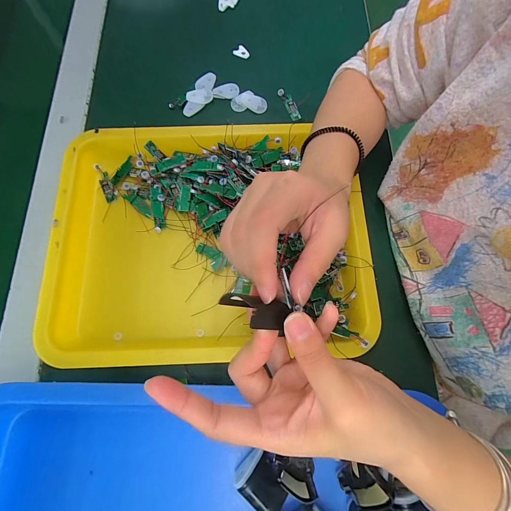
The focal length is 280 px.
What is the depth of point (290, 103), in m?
0.373
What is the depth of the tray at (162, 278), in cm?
31.0
